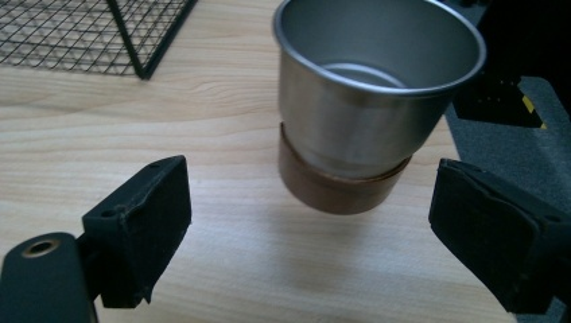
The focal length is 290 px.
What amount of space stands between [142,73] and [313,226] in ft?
0.531

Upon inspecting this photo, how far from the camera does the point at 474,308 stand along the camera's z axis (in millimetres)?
130

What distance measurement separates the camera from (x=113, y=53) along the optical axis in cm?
23.3

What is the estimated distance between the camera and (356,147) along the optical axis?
0.363 feet

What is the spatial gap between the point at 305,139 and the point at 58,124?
0.543ft

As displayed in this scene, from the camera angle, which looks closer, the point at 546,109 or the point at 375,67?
the point at 375,67

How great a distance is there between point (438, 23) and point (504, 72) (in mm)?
1279

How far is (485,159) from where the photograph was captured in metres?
1.020

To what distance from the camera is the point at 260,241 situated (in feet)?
0.474

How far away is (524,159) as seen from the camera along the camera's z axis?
102.5 centimetres

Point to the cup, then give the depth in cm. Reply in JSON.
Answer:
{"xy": [366, 115], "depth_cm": 9.6}

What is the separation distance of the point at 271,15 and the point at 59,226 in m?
0.243

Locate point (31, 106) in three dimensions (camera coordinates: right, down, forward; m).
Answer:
(-0.169, -0.036, 0.193)

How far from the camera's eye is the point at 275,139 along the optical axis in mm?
186

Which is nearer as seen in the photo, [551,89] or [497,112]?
[497,112]

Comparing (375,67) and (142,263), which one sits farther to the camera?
(375,67)

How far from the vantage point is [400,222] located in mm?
154

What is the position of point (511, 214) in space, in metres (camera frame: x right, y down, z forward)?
(0.049, 0.012, 0.063)
